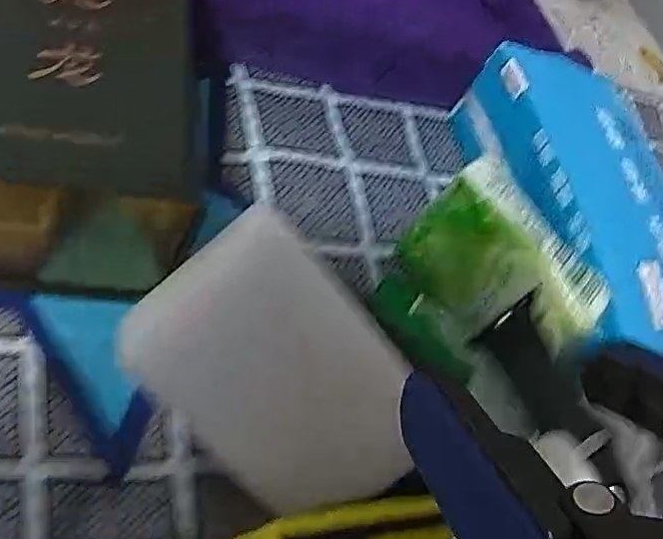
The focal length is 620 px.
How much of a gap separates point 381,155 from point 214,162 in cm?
8.1

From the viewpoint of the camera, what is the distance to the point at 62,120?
0.140 m

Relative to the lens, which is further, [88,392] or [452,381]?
[88,392]

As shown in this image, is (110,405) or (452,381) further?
(110,405)

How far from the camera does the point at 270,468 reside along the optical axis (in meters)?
0.151

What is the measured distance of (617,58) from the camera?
47.0 cm

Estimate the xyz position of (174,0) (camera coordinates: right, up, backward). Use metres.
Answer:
(-0.048, 0.087, -0.180)

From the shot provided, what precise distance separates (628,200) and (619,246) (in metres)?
0.028

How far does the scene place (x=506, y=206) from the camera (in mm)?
213

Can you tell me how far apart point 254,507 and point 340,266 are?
0.096 meters

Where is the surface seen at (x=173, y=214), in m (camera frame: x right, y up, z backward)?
(-0.040, 0.014, -0.152)

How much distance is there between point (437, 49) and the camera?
0.275 meters

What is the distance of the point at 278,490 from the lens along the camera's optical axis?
0.153 metres

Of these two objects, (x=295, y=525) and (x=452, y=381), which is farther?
(x=295, y=525)

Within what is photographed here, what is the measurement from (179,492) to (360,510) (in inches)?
2.12

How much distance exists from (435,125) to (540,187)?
0.240 ft

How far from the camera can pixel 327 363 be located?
15.0cm

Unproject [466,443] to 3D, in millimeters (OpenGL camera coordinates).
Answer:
(23, -28, -97)

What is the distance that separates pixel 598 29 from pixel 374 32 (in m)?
0.333

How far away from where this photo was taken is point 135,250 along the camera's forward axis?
0.542 ft

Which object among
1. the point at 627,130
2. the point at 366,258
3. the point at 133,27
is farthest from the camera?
the point at 627,130

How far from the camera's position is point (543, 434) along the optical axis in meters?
0.195

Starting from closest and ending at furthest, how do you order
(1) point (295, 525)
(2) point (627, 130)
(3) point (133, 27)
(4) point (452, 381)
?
(4) point (452, 381) < (1) point (295, 525) < (3) point (133, 27) < (2) point (627, 130)
